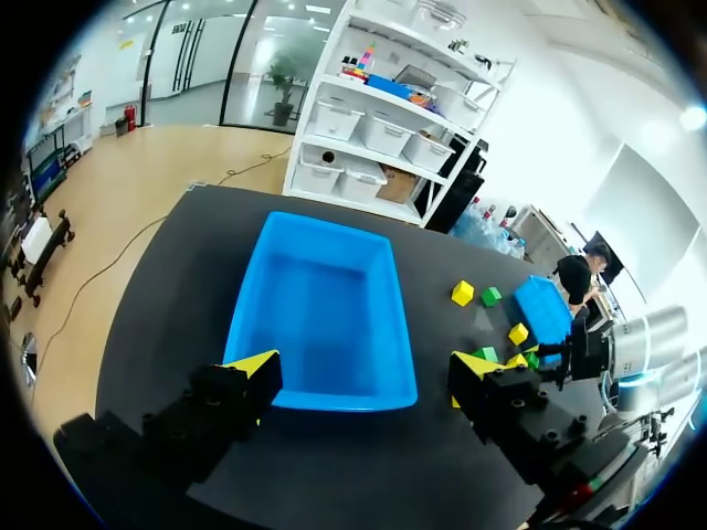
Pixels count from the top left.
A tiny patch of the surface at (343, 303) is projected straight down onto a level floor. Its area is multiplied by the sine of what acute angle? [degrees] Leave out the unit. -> 90
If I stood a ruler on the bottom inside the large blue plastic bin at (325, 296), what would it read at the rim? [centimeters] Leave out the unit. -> 6.8
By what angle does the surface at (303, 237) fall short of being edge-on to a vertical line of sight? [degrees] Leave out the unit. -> 2
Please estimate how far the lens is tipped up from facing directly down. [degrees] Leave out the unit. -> 47
